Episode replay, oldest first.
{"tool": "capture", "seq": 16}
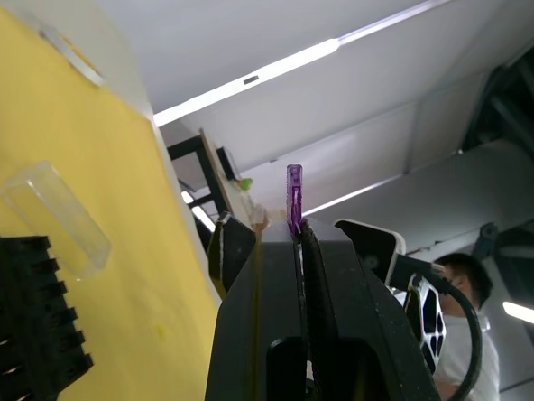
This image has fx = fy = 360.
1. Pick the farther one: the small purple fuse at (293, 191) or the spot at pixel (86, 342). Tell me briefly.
It would be the spot at pixel (86, 342).
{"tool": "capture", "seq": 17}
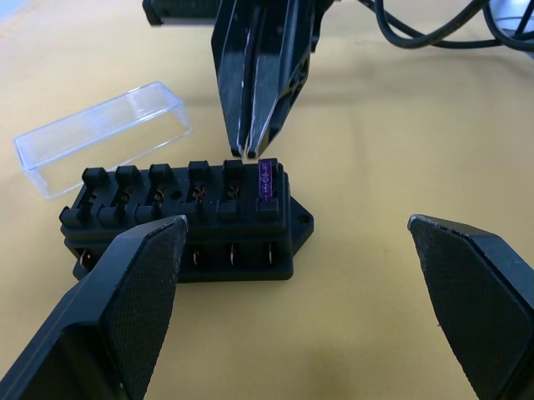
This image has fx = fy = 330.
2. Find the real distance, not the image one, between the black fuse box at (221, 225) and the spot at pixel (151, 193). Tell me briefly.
Around 1.5 inches, point to point.
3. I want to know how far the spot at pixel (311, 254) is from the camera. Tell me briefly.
Approximately 6.0 inches.
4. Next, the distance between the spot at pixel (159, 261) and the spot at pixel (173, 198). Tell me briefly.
About 2.5 inches, straight-line.
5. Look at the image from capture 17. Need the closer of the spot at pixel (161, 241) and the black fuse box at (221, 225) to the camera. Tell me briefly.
The spot at pixel (161, 241).
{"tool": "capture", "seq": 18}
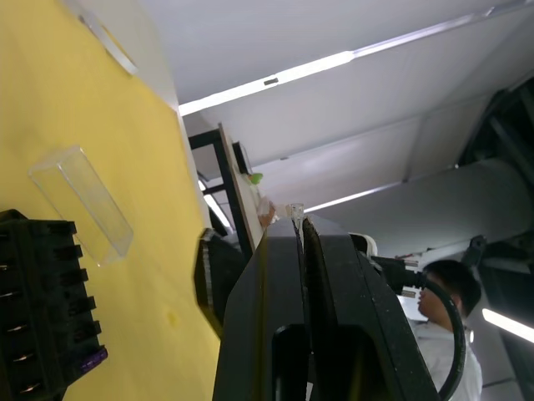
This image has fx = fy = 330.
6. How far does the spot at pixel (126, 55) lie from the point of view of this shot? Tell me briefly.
17.8 inches.
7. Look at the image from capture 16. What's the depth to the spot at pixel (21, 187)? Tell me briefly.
The spot at pixel (21, 187) sits about 8.9 inches away.
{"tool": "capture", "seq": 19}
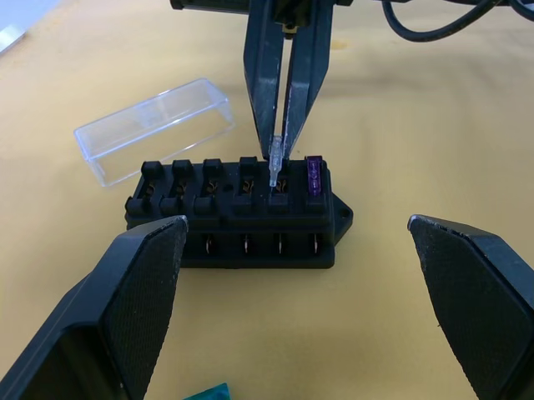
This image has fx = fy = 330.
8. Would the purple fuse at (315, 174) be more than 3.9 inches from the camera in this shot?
yes
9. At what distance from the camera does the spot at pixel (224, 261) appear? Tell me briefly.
6.0 inches.
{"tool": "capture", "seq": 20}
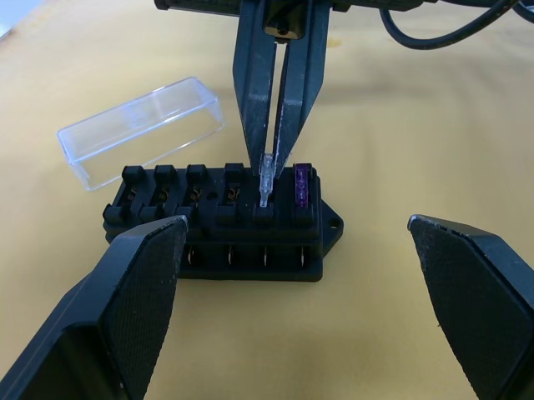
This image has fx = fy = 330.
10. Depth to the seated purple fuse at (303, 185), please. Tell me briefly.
I'd say 5.4 inches.
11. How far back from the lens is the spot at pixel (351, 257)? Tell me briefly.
That's 6.1 inches.
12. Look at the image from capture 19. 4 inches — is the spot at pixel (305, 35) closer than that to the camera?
no
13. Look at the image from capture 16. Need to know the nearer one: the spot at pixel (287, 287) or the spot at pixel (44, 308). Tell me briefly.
The spot at pixel (287, 287) sits closer.
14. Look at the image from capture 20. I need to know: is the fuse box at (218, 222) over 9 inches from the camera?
no
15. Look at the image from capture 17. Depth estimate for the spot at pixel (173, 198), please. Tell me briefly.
5.6 inches, roughly.
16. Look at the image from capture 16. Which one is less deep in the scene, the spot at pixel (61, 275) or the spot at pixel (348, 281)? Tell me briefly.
The spot at pixel (348, 281) is closer.
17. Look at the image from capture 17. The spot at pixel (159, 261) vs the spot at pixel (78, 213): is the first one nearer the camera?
yes
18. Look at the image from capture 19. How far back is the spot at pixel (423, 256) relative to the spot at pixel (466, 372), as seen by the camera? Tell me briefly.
0.9 inches.
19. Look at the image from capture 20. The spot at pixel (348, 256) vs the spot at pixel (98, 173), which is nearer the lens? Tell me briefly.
The spot at pixel (348, 256) is nearer.
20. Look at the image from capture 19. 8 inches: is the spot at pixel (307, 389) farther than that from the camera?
no
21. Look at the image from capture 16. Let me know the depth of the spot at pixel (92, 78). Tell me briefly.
Around 16.9 inches.
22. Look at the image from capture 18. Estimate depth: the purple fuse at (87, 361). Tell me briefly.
The purple fuse at (87, 361) sits about 6.6 inches away.
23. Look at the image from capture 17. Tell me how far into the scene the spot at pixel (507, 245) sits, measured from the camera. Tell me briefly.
Maybe 2.8 inches.
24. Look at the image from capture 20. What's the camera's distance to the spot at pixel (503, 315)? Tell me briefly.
2.4 inches from the camera.
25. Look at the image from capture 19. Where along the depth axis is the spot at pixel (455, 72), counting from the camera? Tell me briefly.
9.6 inches from the camera.
